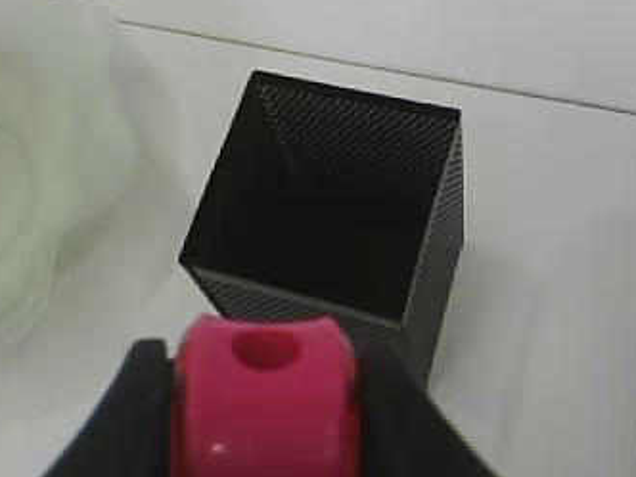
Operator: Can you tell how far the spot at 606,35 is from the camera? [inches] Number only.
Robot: 16.6
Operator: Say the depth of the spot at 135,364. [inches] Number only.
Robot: 4.2
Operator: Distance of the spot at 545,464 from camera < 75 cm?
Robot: Yes
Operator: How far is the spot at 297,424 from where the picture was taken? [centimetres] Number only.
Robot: 9.4
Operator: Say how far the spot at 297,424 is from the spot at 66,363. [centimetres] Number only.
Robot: 32.6
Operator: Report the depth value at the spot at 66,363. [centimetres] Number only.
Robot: 40.1
